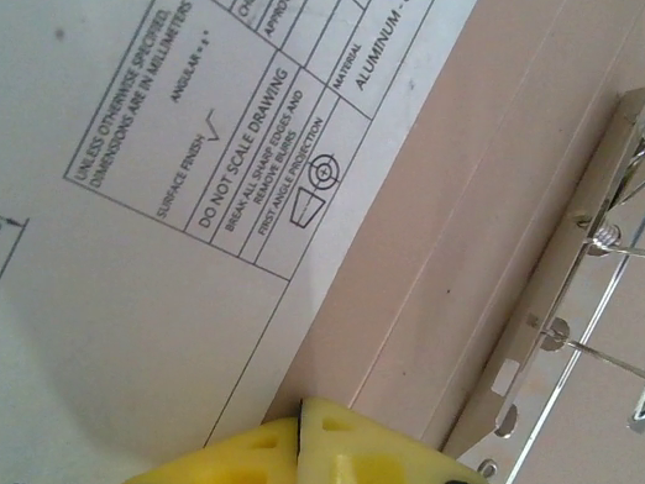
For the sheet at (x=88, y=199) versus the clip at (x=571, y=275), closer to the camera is the sheet.
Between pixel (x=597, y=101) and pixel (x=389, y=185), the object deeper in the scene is pixel (x=597, y=101).
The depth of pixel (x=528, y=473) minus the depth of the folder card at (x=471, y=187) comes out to 0.039 metres.
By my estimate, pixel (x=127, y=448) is 0.074 metres from the camera.
